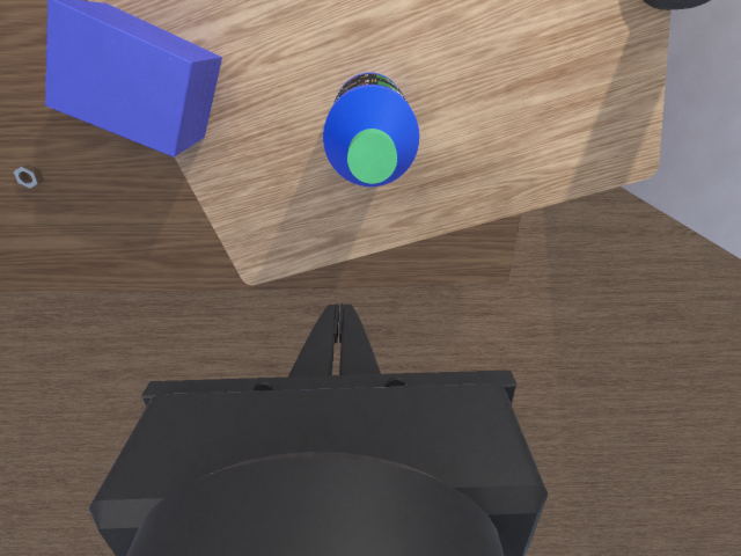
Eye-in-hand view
- The gripper needs to line up with the box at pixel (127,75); what side-to-side move does that take? In inches, please. No need to be exact.
- 6 inches left
- how far is the spot at pixel (422,146) off the gripper centerline, left or right? In inches, please. No need to be exact.
- 3 inches right
- What's the move from fingertips to the bottle, per gripper axis? In inches, please. No need to be exact.
- 1 inch right, 1 inch up and 5 inches forward
